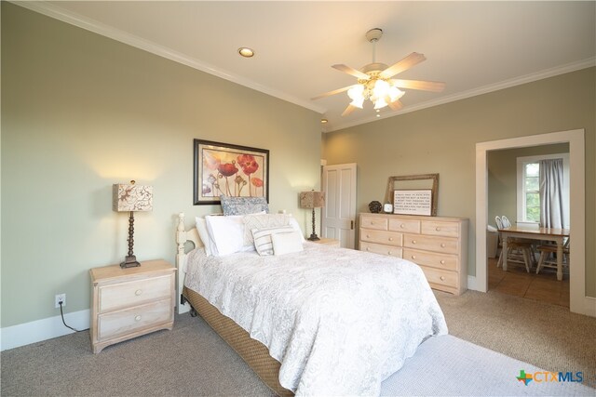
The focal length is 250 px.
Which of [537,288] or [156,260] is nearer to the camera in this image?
[156,260]

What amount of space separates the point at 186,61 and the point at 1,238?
7.54 feet

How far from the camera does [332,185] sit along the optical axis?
529 centimetres

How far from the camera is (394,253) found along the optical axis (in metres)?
3.88

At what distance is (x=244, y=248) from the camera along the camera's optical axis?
2.62 m

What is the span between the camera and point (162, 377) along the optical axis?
1.75 metres

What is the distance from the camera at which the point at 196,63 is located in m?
2.89

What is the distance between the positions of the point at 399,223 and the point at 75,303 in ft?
12.9

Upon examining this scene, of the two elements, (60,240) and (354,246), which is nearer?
(60,240)

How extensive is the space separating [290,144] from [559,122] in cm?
332

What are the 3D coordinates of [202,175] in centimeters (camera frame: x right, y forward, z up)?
(-112, 296, 27)

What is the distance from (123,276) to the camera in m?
2.05

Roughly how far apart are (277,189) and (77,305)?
246 cm

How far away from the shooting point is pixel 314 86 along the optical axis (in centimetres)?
348

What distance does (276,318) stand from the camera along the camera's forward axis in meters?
1.51

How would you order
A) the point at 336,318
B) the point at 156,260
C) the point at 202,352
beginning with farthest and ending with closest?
the point at 156,260
the point at 202,352
the point at 336,318

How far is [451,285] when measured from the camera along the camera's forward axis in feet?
11.1

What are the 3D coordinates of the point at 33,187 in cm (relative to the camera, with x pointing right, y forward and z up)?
(-217, 208, 9)

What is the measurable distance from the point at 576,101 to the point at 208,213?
4.41m

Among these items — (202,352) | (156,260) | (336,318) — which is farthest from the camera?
(156,260)

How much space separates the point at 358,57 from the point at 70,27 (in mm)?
2708

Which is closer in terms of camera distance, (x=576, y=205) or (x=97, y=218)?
(x=97, y=218)

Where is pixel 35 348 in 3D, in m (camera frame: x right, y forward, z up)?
(-2.10, 2.02, -1.20)
